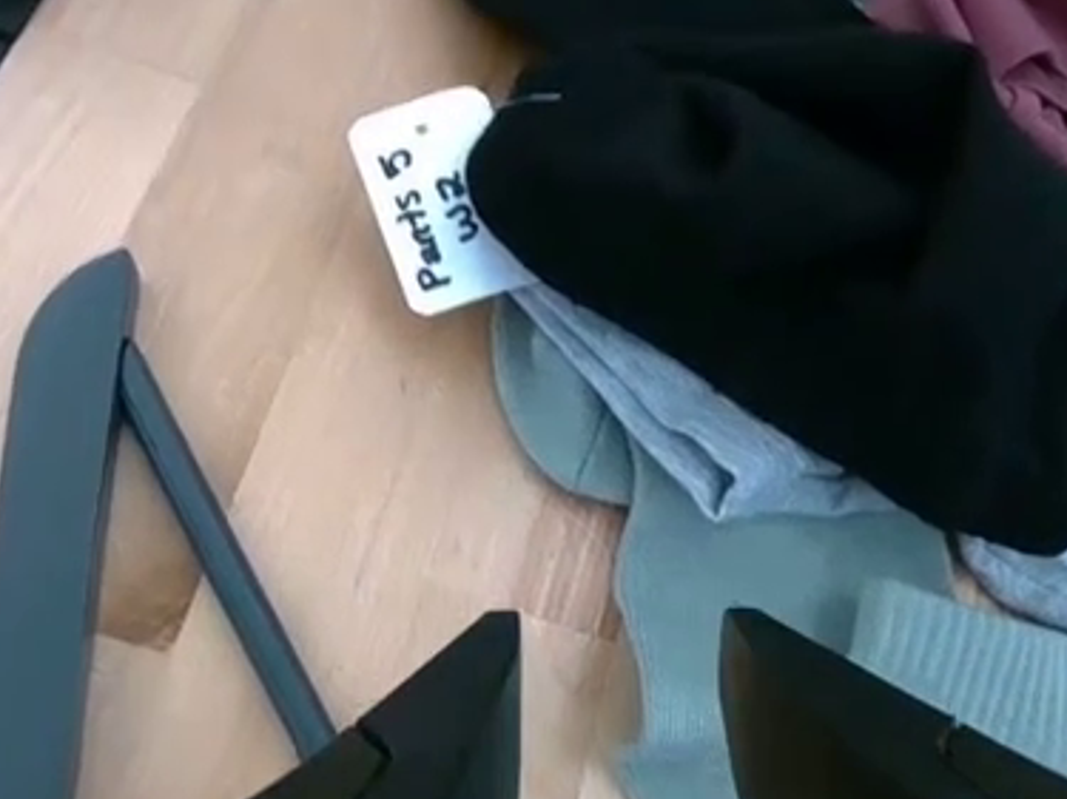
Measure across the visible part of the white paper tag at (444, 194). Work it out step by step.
True size ≈ 5.1 cm
Opposite edges: (413, 100), (479, 299)
Size in pixels = sqrt((479 - 413)^2 + (299 - 100)^2) = 210 px
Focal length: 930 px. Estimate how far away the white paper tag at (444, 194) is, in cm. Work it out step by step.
Distance = focal length * true size / size in pixels = 930 * 5.1 / 210 = 22.6 cm
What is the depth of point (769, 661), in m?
0.089
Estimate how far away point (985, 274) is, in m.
0.176
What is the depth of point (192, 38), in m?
0.241
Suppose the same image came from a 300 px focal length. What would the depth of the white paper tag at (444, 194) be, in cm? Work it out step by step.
Distance = focal length * true size / size in pixels = 300 * 5.1 / 210 = 7.3 cm
